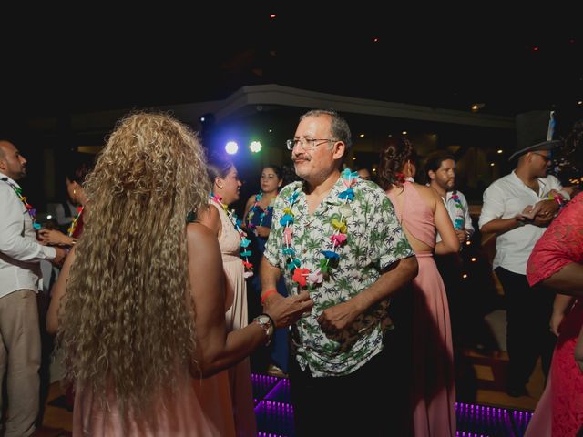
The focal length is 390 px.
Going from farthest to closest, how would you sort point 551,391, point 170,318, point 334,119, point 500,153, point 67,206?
point 500,153
point 67,206
point 334,119
point 551,391
point 170,318

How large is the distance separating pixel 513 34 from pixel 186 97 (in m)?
8.05

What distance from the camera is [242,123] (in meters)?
10.9

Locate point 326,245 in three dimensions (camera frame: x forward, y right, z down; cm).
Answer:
(179, 16, 12)

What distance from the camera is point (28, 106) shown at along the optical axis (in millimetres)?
8164

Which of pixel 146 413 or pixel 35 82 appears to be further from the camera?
pixel 35 82

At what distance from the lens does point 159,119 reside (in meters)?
1.12

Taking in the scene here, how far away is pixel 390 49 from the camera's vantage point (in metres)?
7.63

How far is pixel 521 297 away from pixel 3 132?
30.0 feet

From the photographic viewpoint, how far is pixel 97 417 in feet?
3.76

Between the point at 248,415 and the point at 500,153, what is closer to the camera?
the point at 248,415

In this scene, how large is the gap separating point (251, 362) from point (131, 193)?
3.11 m

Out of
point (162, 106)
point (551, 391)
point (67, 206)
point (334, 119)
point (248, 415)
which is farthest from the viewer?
point (162, 106)

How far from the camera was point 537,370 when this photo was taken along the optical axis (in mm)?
3545

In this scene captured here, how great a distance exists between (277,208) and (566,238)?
124 cm

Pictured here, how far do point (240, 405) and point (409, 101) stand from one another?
395 inches

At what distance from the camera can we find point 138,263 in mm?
1050

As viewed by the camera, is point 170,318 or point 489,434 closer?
point 170,318

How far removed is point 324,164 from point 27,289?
6.84ft

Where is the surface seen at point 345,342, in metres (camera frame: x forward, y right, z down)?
(1.75, 0.24, 0.56)

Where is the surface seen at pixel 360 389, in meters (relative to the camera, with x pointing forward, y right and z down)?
(1.79, 0.32, 0.79)

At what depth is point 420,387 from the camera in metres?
2.26

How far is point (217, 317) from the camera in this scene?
1.08 meters
